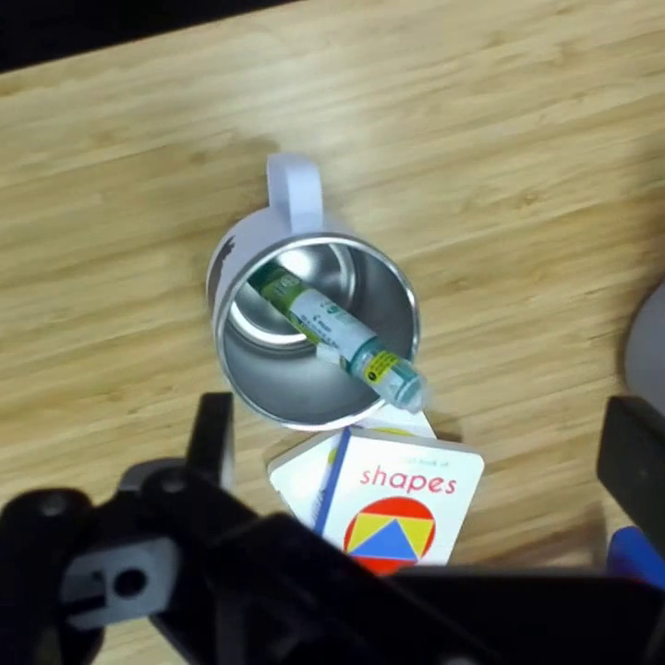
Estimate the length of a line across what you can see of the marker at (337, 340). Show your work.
Real size ≈ 2.2 cm
Endpoints: (325, 357), (355, 317)
Apparent size = √((355 - 325)² + (357 - 317)²) = 50 px
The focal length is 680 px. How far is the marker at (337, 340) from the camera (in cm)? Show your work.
Distance = focal length × real size / apparent size = 680 × 2.2 / 50 = 29.9 cm
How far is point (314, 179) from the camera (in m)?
0.283
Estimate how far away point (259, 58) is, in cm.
33.7
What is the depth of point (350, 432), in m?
0.395
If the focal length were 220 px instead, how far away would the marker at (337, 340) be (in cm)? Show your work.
Distance = focal length × real size / apparent size = 220 × 2.2 / 50 = 9.7 cm
